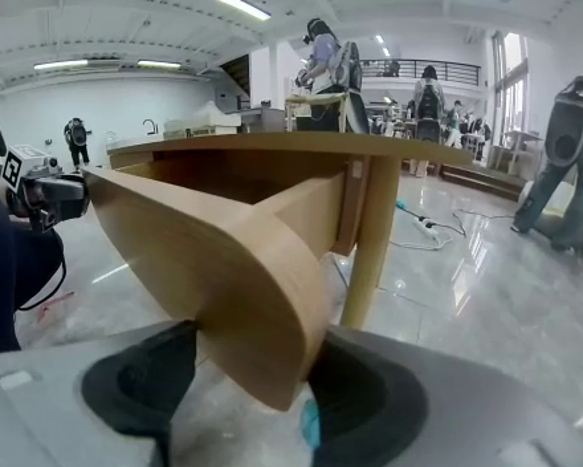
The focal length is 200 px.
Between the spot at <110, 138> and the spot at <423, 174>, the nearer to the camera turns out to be the spot at <423, 174>.
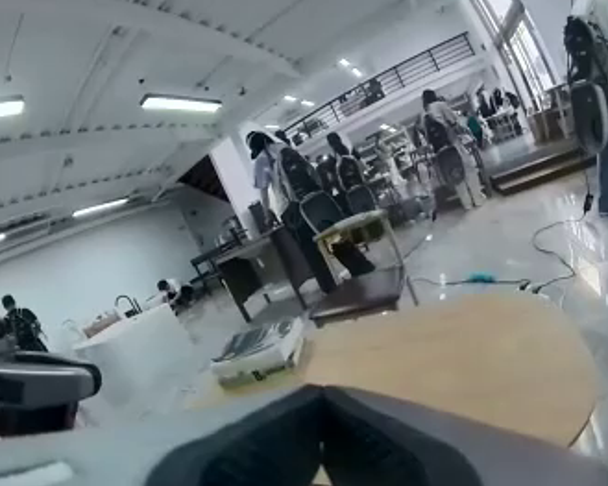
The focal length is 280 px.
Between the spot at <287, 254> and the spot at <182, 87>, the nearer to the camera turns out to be the spot at <287, 254>.
